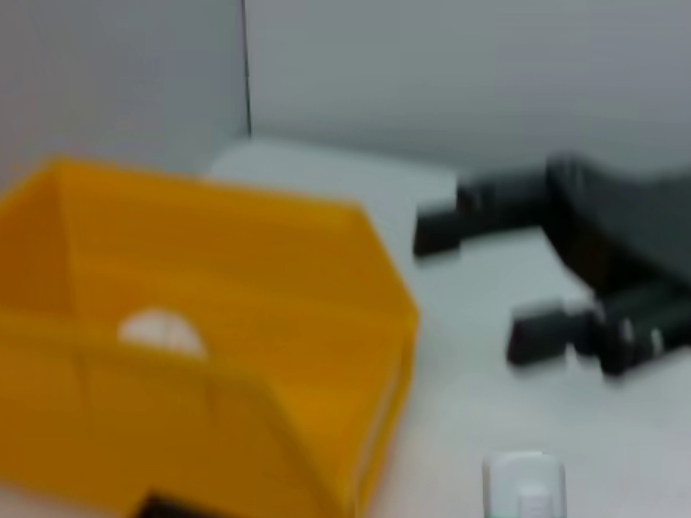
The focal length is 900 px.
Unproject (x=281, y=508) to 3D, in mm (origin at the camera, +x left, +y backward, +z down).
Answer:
(28, -396, 109)

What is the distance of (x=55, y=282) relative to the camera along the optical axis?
20.28 inches

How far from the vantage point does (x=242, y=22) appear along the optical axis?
79.1cm

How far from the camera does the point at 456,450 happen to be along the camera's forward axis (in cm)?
48.9

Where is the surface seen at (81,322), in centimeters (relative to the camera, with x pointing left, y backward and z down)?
(16.0, -54.0, 3.9)

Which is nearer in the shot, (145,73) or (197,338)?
(197,338)

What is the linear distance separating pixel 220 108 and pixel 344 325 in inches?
14.06

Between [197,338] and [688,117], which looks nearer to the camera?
[197,338]

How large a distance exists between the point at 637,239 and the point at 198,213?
0.248 metres

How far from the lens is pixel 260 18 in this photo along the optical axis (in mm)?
790

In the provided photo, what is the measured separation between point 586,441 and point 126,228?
0.912 ft

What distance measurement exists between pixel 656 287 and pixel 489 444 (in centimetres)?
21.5

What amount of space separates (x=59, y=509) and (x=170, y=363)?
139 mm

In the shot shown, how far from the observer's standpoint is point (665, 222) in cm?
31.6

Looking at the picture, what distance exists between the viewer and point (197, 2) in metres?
0.710

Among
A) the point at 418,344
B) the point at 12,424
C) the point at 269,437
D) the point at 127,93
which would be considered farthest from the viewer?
the point at 127,93

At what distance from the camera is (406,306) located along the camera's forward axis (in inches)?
18.99

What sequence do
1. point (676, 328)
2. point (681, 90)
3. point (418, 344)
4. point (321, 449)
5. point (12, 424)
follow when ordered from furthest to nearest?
1. point (681, 90)
2. point (418, 344)
3. point (321, 449)
4. point (12, 424)
5. point (676, 328)

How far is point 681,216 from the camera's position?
31.8cm

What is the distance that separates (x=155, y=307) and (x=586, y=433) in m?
0.251

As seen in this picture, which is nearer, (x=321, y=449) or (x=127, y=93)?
(x=321, y=449)

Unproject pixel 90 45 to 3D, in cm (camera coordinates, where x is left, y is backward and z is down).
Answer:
(16.9, -59.1, -14.3)

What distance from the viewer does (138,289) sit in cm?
52.0
